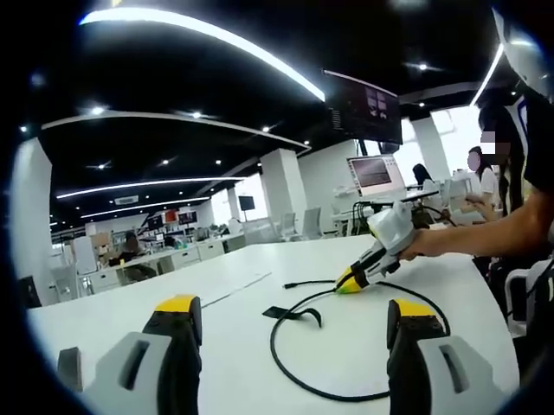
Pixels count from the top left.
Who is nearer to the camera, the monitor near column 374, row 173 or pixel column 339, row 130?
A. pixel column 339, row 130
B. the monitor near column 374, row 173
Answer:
A.
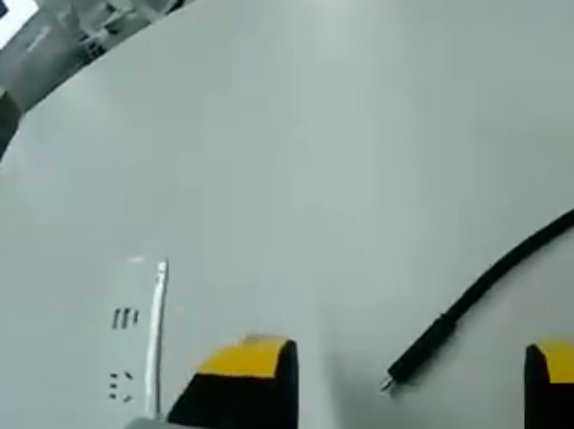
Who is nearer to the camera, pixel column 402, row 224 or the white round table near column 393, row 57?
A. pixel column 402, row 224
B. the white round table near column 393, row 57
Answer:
A.
